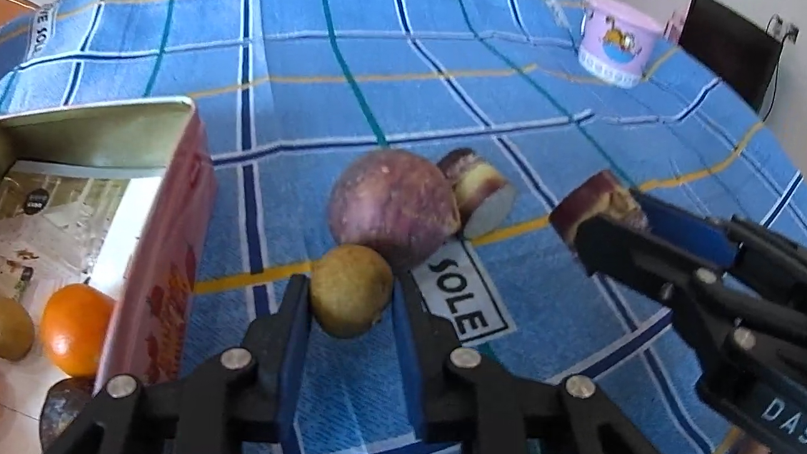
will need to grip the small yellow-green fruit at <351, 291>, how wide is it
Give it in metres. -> Maybe 0.024 m.
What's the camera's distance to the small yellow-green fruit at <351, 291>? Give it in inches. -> About 4.1 in from the camera.
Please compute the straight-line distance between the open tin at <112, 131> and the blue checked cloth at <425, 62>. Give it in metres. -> Estimated: 0.246 m.
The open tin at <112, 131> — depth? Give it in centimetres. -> Approximately 16.9 cm.
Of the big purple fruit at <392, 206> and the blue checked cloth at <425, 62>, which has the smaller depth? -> The big purple fruit is in front.
